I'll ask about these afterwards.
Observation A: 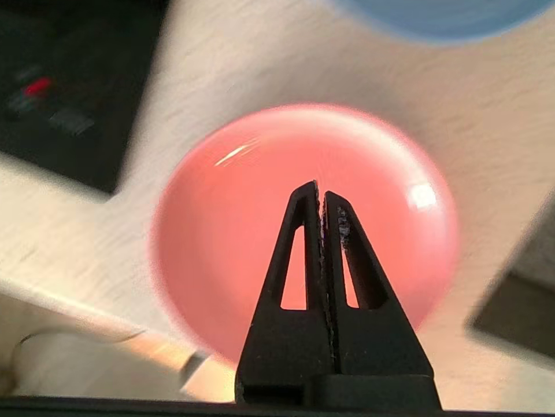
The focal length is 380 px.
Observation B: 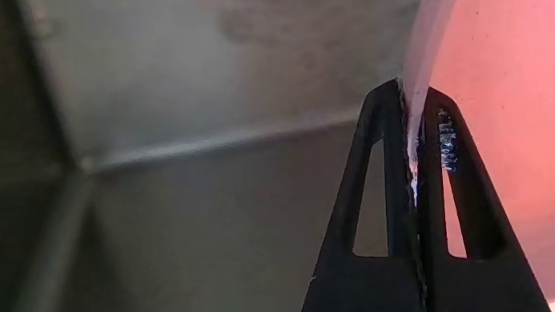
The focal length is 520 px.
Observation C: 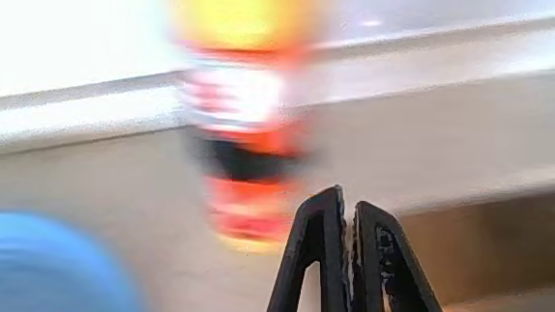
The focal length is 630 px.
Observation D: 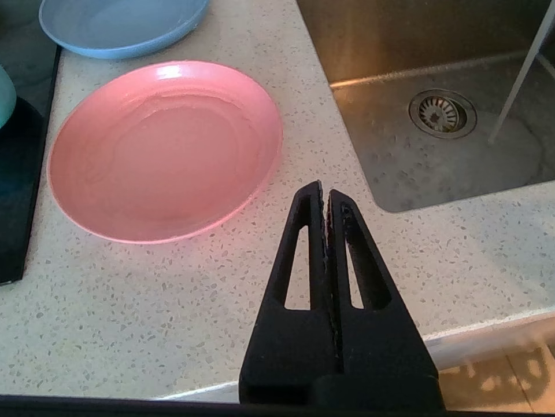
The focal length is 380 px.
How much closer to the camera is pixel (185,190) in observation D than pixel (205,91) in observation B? 0.058 m.
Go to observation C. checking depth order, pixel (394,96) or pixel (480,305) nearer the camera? Pixel (394,96).
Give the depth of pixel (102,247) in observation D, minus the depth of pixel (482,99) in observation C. -0.137 m.
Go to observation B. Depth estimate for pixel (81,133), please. 0.388 m.
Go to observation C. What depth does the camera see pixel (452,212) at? 0.405 m.
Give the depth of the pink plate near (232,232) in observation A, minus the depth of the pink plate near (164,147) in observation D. -0.087 m.
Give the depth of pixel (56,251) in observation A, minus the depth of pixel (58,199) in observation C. -0.126 m.
